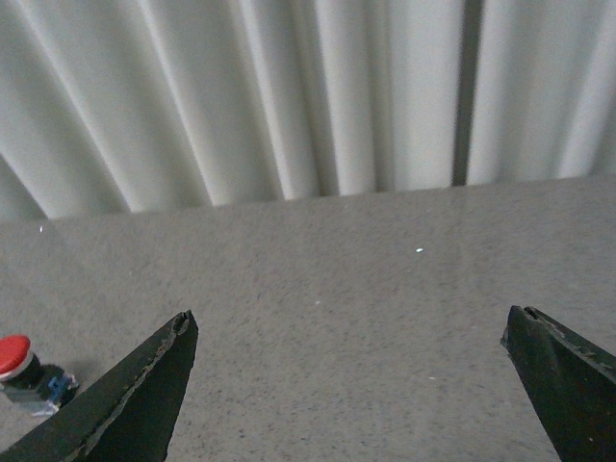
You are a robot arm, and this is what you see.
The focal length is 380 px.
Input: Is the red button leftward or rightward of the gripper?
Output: left
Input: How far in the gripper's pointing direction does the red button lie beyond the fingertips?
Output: 161 mm
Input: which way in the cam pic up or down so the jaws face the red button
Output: down
